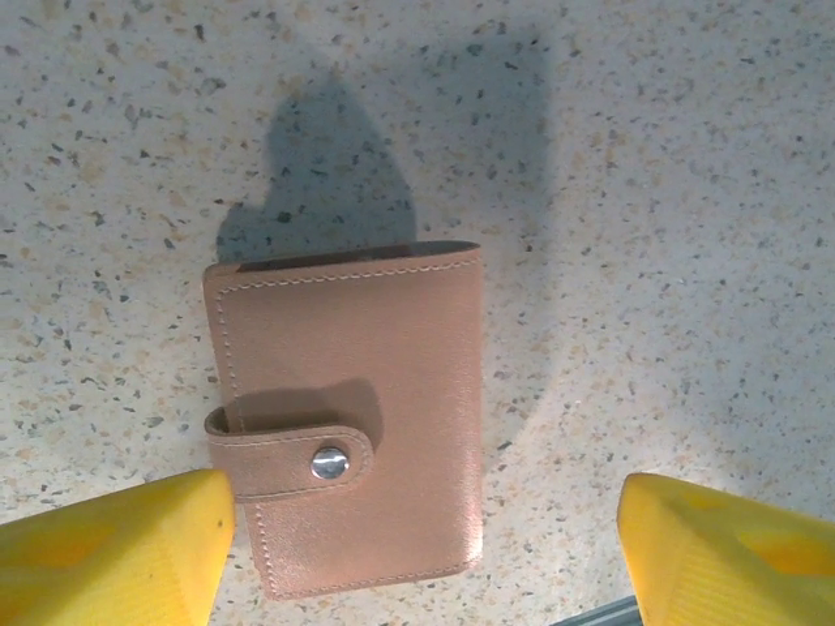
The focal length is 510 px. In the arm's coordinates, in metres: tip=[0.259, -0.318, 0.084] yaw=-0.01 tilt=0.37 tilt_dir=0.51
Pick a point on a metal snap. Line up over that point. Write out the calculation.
Metal snap: at (329, 461)
Where the gripper would land: (366, 386)
Error right in the picture ≈ -0.012 m
Error up in the picture ≈ -0.018 m
Picture right, in the arm's axes = (cos(yaw), sin(yaw)) = (cos(-0.01), sin(-0.01)) = (1.000, -0.010)
Picture up, in the arm's axes = (-sin(yaw), cos(yaw)) = (0.010, 1.000)
Move = error right · picture right + error up · picture up = -0.012 · (1.000, -0.010) + (-0.018) · (0.010, 1.000) = (-0.012, -0.018) m
Goal = tip + move = (0.259, -0.318) + (-0.012, -0.018) = (0.247, -0.336) m
Length of the move = √((-0.012)² + (-0.018)²) = 0.022 m
Lined up to begin with (within 0.02 m)? 0.022 ≥ 0.02, so no
